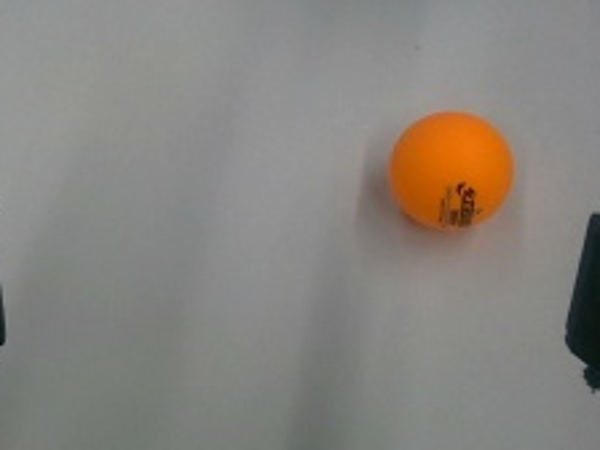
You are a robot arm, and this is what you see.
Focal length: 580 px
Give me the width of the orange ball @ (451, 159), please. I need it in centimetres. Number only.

4

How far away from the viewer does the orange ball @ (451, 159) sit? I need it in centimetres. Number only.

18

